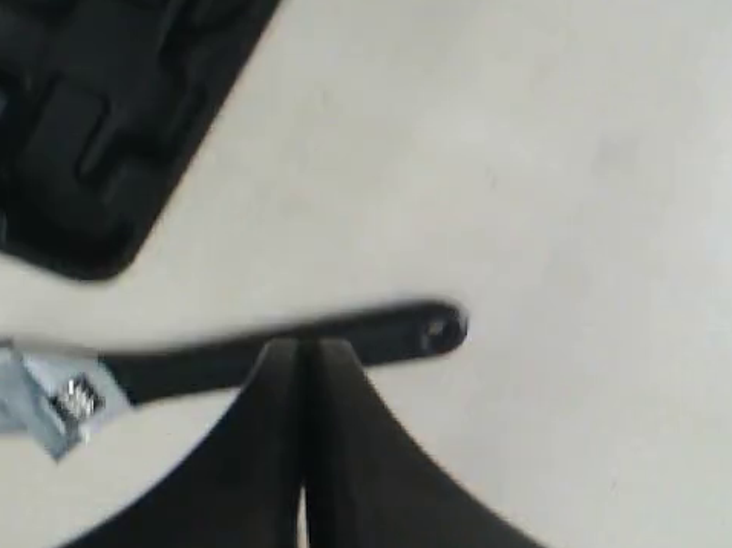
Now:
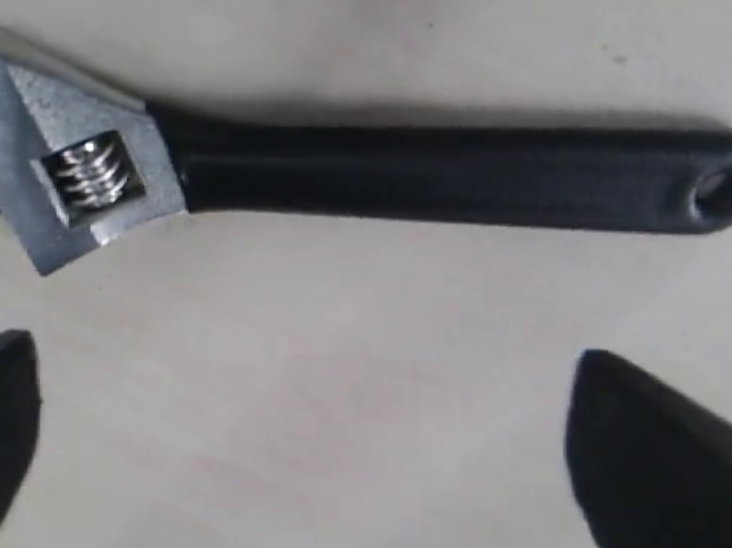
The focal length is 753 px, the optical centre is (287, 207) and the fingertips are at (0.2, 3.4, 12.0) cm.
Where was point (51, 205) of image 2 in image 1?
[54, 423]
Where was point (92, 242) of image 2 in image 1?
[80, 438]
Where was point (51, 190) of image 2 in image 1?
[53, 415]
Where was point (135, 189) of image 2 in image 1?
[99, 403]
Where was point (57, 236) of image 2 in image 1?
[60, 439]
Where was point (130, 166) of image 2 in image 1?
[94, 391]
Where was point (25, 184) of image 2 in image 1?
[39, 414]
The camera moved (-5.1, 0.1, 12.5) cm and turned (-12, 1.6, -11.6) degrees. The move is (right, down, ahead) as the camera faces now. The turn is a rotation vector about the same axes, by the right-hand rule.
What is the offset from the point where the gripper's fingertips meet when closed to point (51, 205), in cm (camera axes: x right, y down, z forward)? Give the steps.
In image 1: (54, 423)
Lens distortion: small, but the parallax is too slight for a reliable depth
Depth by eye ≈ 14.5 cm
Right of the camera = (x - centre x) * depth / focal length = (51 - 287) * 14.5 / 753 = -4.5 cm
Down from the camera = (y - centre y) * depth / focal length = (205 - 207) * 14.5 / 753 = 0.0 cm
Offset = (right, down, depth) - fingertips = (-4.5, 0.0, 14.5) - (0.2, 3.4, 12.0) = (-4.7, -3.4, 2.5) cm
Between the fingers? no
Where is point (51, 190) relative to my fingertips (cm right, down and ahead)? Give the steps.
In image 1: (53, 415)
Lens distortion: small, but the parallax is too slight for a reliable depth
Depth by eye ≈ 14.4 cm
Right of the camera = (x - centre x) * depth / focal length = (51 - 287) * 14.4 / 753 = -4.5 cm
Down from the camera = (y - centre y) * depth / focal length = (190 - 207) * 14.4 / 753 = -0.3 cm
Offset = (right, down, depth) - fingertips = (-4.5, -0.3, 14.4) - (0.2, 3.4, 12.0) = (-4.7, -3.7, 2.4) cm
Between the fingers? no
